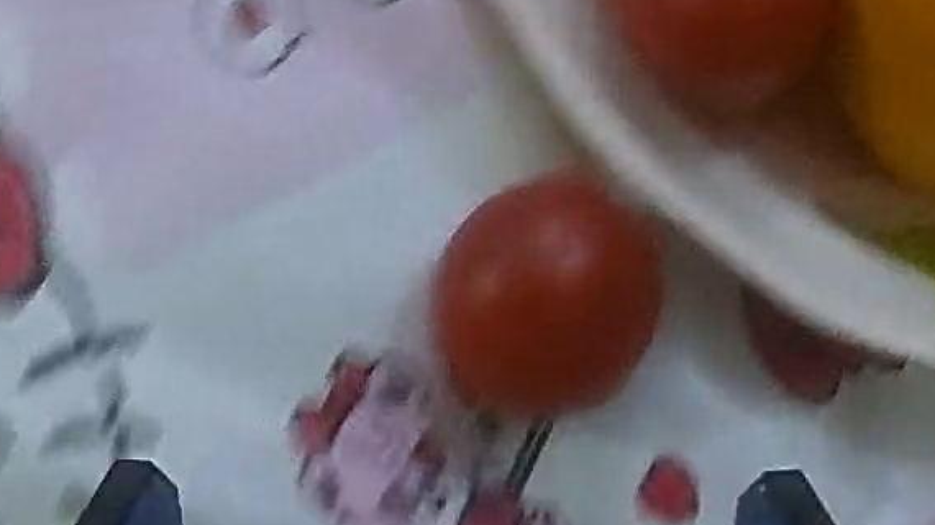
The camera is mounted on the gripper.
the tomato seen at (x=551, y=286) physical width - 3 centimeters.
